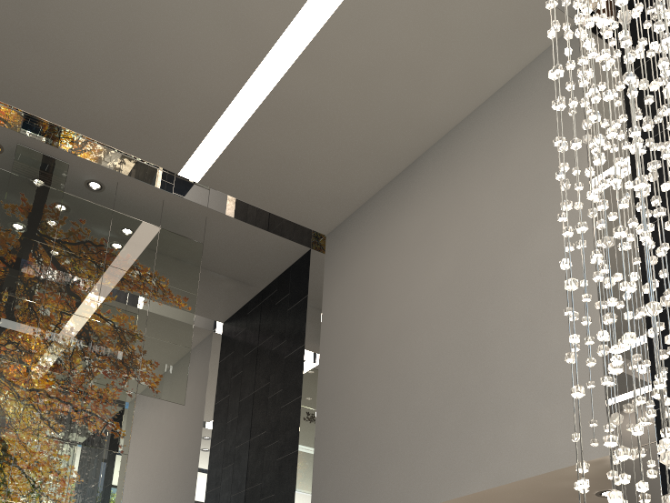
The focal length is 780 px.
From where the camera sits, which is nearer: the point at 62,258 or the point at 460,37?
the point at 460,37

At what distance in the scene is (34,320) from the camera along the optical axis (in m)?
6.56

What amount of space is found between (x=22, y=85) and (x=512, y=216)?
398cm

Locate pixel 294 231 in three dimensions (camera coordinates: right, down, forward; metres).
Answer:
(-0.41, -0.19, 8.20)

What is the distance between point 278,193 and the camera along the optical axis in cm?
768

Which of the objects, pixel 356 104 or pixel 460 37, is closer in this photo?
pixel 460 37

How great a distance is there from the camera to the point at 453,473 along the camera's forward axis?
528 centimetres

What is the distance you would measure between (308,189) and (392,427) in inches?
101

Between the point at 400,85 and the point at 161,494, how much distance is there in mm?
4305

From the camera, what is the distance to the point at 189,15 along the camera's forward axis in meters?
6.03

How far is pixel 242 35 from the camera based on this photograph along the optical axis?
616cm

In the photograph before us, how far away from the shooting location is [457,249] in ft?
20.3

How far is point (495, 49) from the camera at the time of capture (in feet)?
20.2

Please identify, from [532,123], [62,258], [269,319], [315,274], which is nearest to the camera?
[532,123]

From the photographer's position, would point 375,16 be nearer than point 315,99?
Yes

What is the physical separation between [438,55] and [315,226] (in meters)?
2.41

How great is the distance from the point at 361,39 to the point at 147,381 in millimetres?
3278

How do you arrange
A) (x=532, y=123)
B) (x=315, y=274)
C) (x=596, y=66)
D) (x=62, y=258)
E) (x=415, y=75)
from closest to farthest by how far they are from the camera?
(x=596, y=66) < (x=532, y=123) < (x=415, y=75) < (x=62, y=258) < (x=315, y=274)

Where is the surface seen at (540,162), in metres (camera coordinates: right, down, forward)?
(1.42, -0.59, 5.72)

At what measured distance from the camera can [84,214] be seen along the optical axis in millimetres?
7290

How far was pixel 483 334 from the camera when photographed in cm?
556

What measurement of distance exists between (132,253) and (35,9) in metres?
2.16

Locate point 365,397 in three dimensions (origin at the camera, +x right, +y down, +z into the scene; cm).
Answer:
(26, 122, 657)
